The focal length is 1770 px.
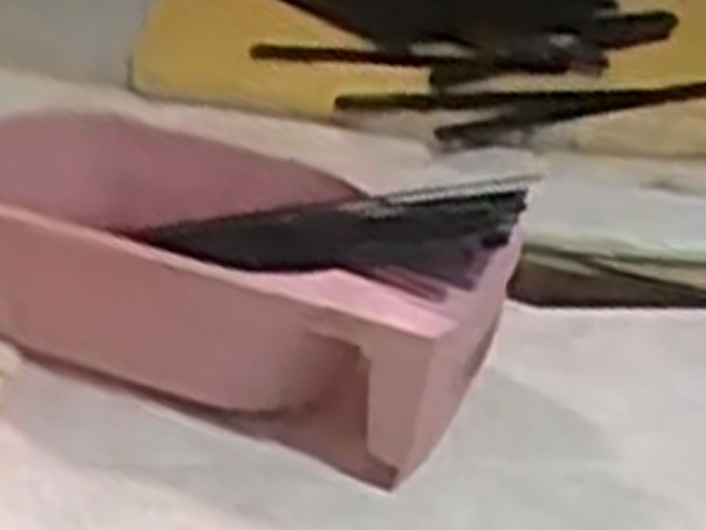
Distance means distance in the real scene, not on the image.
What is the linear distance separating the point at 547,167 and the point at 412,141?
84 millimetres

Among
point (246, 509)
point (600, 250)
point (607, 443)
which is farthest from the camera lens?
point (600, 250)

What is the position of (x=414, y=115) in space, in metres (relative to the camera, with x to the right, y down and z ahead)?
(0.038, -0.093, 1.118)

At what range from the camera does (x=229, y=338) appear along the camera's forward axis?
2.686ft

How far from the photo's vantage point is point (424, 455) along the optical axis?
0.829 metres

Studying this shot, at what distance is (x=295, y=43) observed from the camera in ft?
3.809

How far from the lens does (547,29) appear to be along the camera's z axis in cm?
122.7

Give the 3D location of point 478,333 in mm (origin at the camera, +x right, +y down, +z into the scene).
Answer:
(57, 31, 809)

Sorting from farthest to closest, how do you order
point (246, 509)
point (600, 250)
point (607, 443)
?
point (600, 250)
point (607, 443)
point (246, 509)

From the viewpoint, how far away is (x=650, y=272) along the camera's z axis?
105.3 centimetres

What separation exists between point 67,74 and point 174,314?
0.331m

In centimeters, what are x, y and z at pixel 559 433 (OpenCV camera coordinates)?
(10.2, 8.3, 88.0)

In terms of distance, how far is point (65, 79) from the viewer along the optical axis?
3.610 feet

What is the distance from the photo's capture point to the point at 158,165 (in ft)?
3.056

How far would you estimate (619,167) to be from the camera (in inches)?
43.94

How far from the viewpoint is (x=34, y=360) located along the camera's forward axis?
0.864 metres

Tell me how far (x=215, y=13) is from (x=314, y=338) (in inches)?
16.14

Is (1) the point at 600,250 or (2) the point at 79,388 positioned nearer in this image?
(2) the point at 79,388

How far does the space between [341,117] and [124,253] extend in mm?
332

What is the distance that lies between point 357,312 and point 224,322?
0.064 metres

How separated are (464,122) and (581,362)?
24.1 cm
